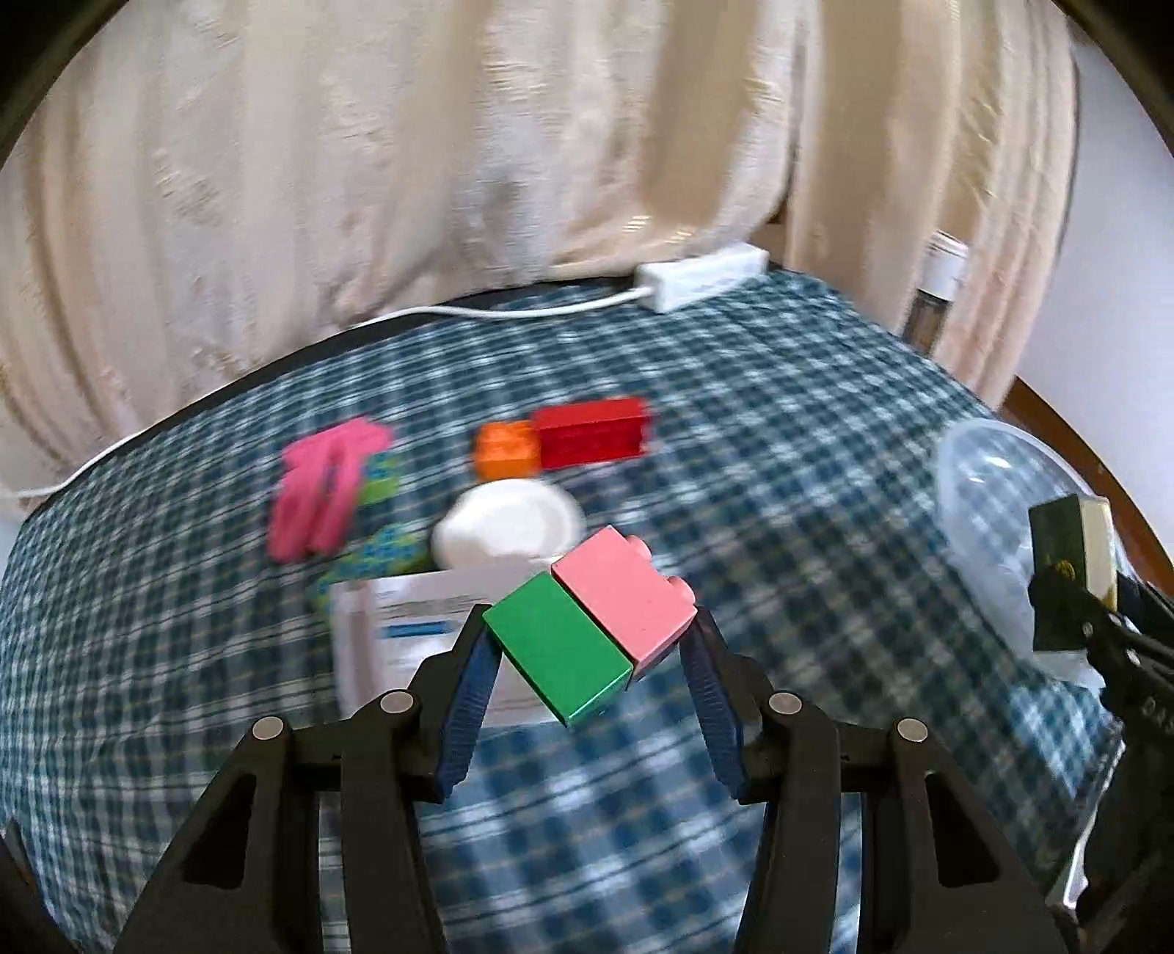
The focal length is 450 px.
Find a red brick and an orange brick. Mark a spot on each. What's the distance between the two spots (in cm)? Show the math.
Red brick: pixel (592, 437), depth ≈ 25.5 cm
Orange brick: pixel (506, 452), depth ≈ 24.9 cm
Difference across the image ≈ 4.9 cm
Depth difference = 25.5 - 24.9 = 0.6 cm
Distance = sqrt(difference across the image^2 + depth difference^2) = sqrt(4.9^2 + 0.6^2) = 4.9 cm
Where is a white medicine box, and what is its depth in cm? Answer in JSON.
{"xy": [409, 632], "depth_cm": 15.8}
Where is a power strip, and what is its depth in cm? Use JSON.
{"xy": [701, 275], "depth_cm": 40.4}
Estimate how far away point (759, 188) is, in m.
0.332
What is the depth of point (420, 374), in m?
0.342
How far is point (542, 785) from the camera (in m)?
0.149
